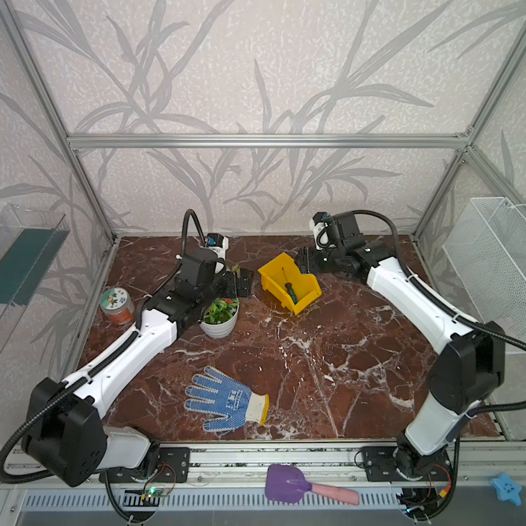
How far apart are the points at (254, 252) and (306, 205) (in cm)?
26.1
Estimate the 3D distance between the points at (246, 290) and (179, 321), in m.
0.205
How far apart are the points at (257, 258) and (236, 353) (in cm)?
36.6
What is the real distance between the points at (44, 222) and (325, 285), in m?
0.864
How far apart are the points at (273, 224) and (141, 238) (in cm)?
50.6
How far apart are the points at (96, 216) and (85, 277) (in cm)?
21.7
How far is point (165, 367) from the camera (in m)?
0.907
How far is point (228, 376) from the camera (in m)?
0.888
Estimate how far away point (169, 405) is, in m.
0.848
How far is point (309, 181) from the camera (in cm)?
110.5
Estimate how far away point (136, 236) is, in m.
1.240
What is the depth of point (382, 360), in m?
0.921
